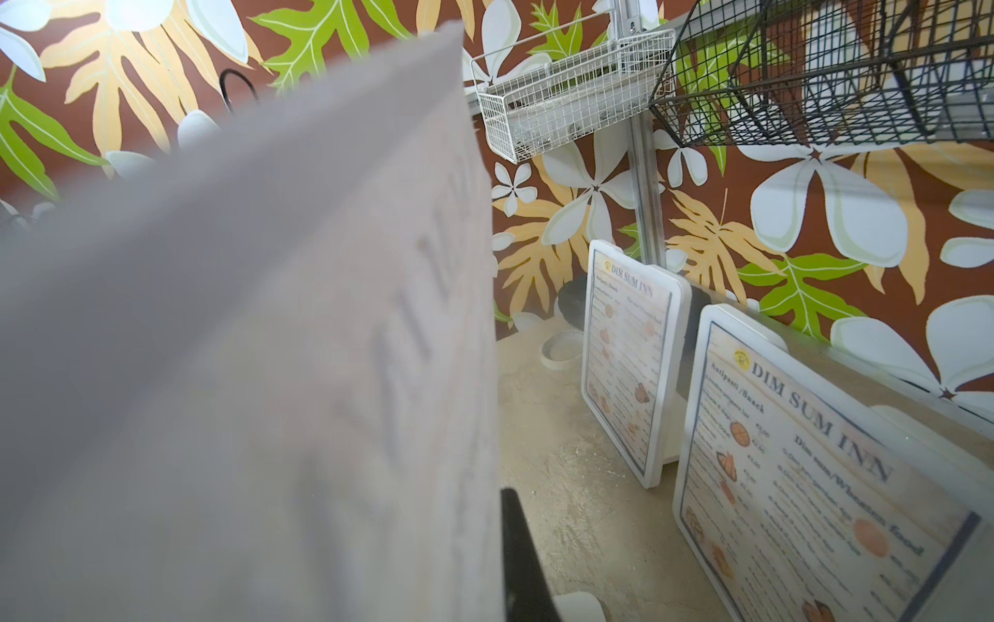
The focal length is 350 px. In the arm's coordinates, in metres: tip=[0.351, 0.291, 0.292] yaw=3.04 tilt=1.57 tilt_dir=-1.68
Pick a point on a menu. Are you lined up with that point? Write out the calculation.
Menu: pixel (629, 335)
Where the gripper would land if lowered vertically: below the picture
Gap right in the picture ≈ 0.108 m
Gap up in the picture ≈ 0.259 m
Picture right, in the arm's axes = (cos(yaw), sin(yaw)) = (cos(3.04), sin(3.04)) = (-0.995, 0.101)
Picture up, in the arm's axes = (-sin(yaw), cos(yaw)) = (-0.101, -0.995)
Move = gap right × picture right + gap up × picture up = 0.108 × (-0.995, 0.101) + 0.259 × (-0.101, -0.995) = (-0.134, -0.247) m
Target = tip + move = (0.351, 0.291) + (-0.134, -0.247) = (0.217, 0.044) m
Length of the move = √((-0.134)² + (-0.247)²) = 0.281 m
Lined up (within 0.02 m)? 0.281 ≥ 0.02, so no
